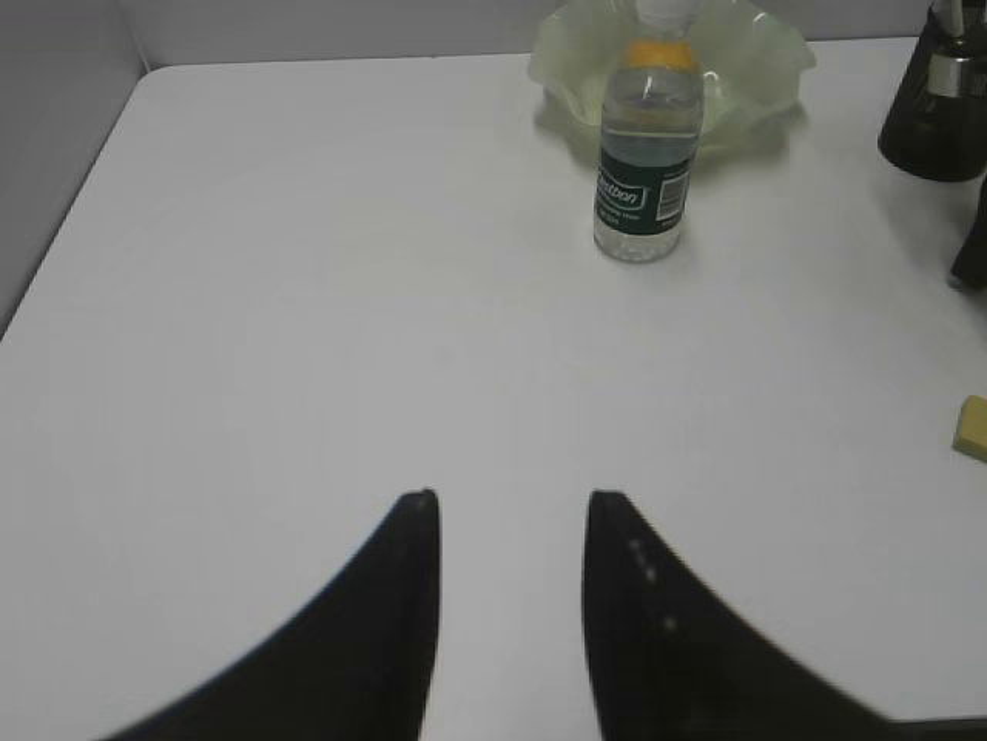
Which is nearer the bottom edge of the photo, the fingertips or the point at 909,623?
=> the point at 909,623
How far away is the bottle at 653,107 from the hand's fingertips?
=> ~35.5 centimeters
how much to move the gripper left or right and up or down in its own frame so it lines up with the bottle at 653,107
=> right 8.4 centimeters, up 4.3 centimeters
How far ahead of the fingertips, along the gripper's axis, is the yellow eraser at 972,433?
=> ~25.4 centimeters
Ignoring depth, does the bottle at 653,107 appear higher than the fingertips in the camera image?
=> yes
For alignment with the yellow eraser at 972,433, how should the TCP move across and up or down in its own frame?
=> right 24.4 centimeters, down 11.3 centimeters
